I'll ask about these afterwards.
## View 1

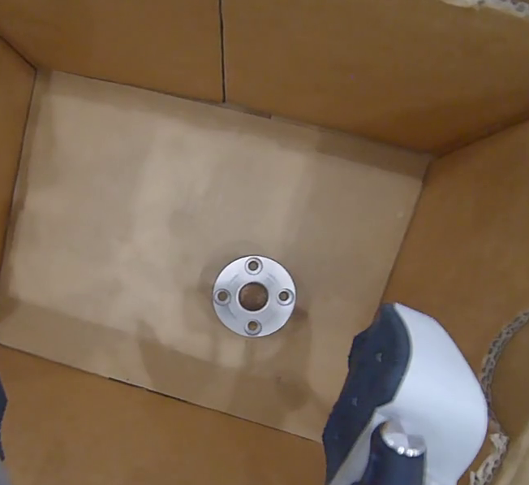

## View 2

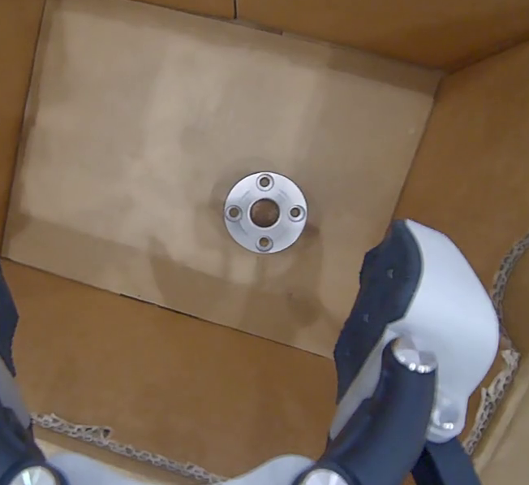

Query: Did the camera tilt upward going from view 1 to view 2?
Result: no
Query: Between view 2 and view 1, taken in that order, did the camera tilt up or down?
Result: up
